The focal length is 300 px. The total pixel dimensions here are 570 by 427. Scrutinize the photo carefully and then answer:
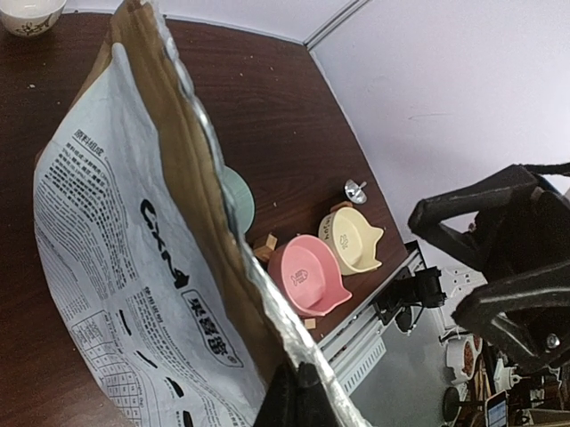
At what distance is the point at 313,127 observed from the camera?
0.682m

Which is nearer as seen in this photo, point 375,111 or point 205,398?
point 205,398

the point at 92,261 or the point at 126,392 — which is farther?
the point at 126,392

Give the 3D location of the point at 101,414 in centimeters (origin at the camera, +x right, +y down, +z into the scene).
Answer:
(-21.6, 21.6, 24.2)

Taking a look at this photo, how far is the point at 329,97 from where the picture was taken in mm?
791

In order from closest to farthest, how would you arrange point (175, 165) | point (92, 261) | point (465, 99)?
point (175, 165)
point (92, 261)
point (465, 99)

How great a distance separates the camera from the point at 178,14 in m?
0.523

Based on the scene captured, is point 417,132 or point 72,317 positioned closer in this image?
point 72,317

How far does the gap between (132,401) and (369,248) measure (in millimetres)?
496

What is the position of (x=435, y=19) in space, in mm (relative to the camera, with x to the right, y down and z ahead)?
(381, -540, 608)

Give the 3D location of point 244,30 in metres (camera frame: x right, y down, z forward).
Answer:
(-0.122, -0.485, 0.646)

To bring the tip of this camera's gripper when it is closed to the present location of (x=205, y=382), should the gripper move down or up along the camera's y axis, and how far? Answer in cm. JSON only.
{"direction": "down", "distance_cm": 4.1}

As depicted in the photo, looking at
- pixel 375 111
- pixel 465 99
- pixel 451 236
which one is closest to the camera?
pixel 451 236

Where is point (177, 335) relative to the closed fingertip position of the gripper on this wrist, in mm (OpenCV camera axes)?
(-61, 6, 48)

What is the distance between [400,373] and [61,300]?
664mm

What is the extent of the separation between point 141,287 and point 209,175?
9.3 cm

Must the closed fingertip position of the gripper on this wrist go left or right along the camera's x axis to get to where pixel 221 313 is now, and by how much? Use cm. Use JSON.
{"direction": "left", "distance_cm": 2.9}

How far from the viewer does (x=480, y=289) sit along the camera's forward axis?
88 mm

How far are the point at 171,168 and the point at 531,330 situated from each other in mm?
174

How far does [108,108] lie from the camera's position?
122 millimetres

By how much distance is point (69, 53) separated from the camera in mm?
333

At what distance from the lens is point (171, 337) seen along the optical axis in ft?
0.478

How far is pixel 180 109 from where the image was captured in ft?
0.301

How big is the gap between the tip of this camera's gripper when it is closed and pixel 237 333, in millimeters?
28

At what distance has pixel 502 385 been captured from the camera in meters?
0.982

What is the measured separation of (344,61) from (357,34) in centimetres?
9.8

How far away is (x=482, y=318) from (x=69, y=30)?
24.71 inches
